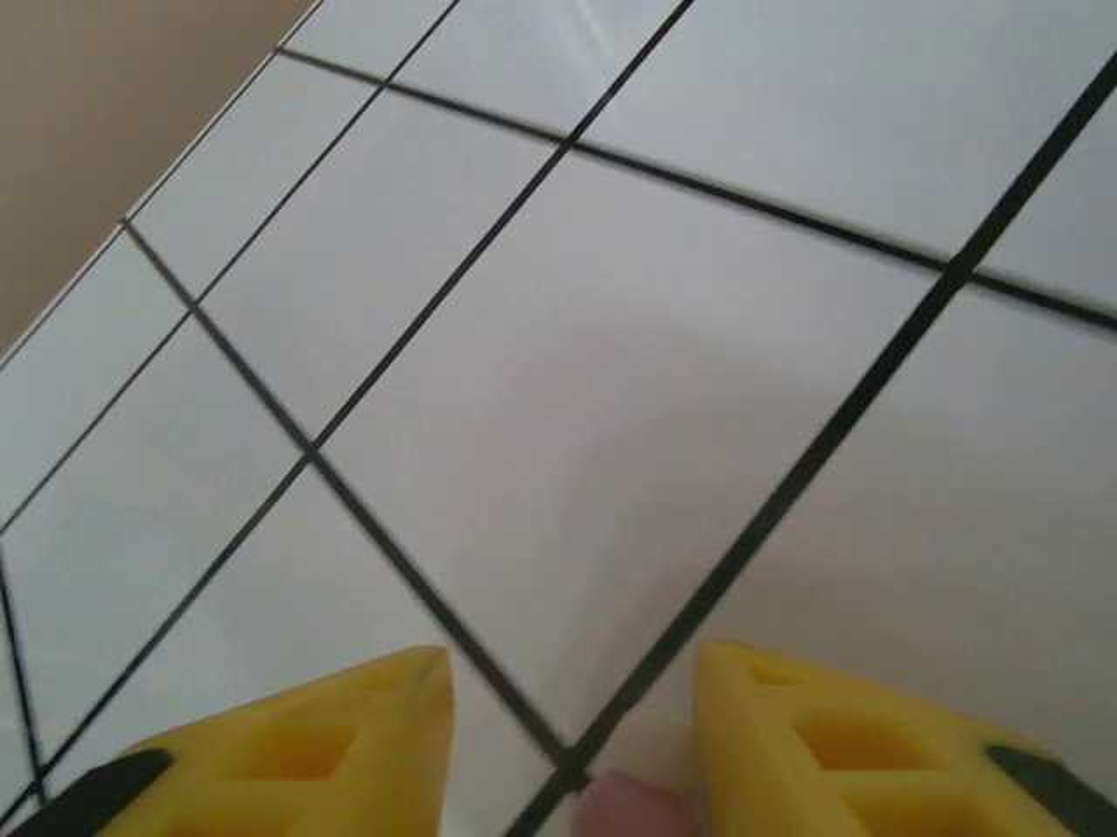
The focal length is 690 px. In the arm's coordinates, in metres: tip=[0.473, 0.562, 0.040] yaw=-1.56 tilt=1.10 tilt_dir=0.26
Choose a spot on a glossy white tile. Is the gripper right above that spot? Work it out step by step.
Glossy white tile: at (890, 117)
Spot straight below the gripper: (623, 702)
Gap right in the image ≈ 0.065 m
Gap up in the image ≈ 0.097 m
Image right, in the arm's axes = (cos(yaw), sin(yaw)) = (cos(-1.56), sin(-1.56)) = (0.011, -1.000)
Image up, in the arm's axes = (-sin(yaw), cos(yaw)) = (1.000, 0.011)
Move = gap right * image right + gap up * image up = 0.065 * (0.011, -1.000) + 0.097 * (1.000, 0.011) = (0.098, -0.064) m
New position = tip + move = (0.473, 0.562) + (0.098, -0.064) = (0.571, 0.498) m
Length of the move = sqrt(0.098^2 + (-0.064)^2) = 0.117 m
Lined up (within 0.02 m)? 0.117 >= 0.02, so no
